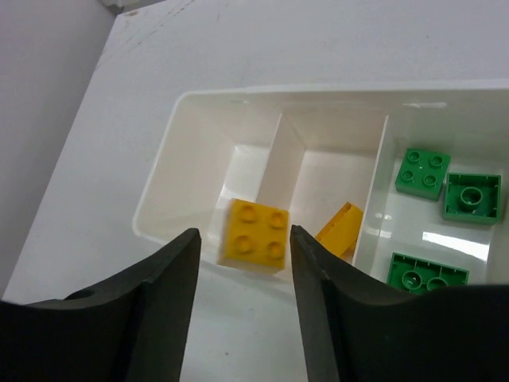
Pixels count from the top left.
Q: Suppose the picture is reflected across a vertical line. Would the yellow lego @ (338, 235) then sit to the right or left of the green brick @ (423, 170)?
A: right
Q: If the green brick @ (423, 170) is struck on the side facing toward the yellow lego @ (338, 235), which way does it get knocked from the camera's view, left or right?
A: right
Q: If the image is covered over from the top downward, is the yellow lego @ (338, 235) hidden before the green brick @ (423, 170)?
A: no
Q: Zoomed in at the top of this image and scrolling down, which of the green brick @ (423, 170) or the yellow lego @ (338, 235) comes into view first?
A: the green brick
